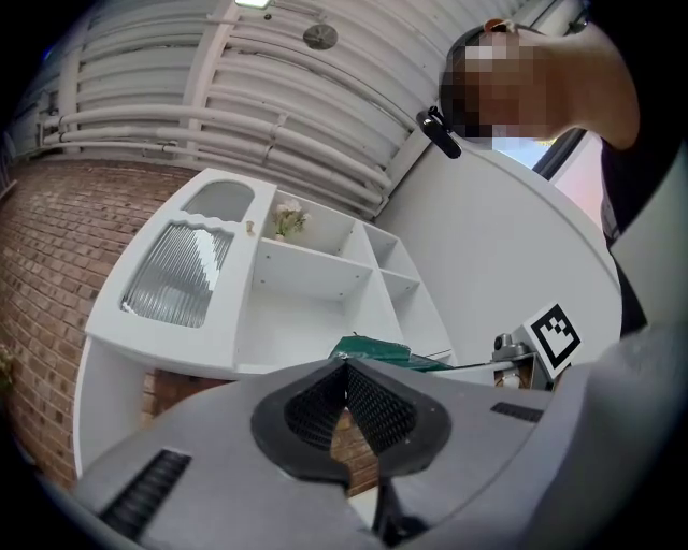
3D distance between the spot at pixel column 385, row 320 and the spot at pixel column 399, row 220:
120.2 centimetres.
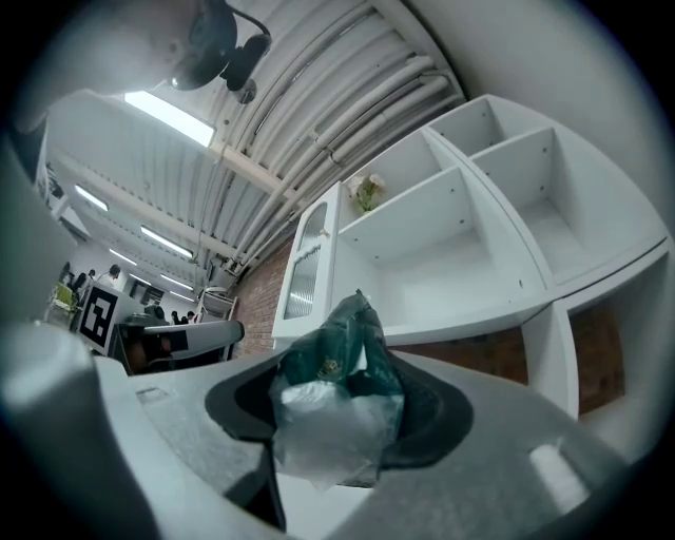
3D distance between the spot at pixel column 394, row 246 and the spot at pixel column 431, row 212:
17.7 centimetres.
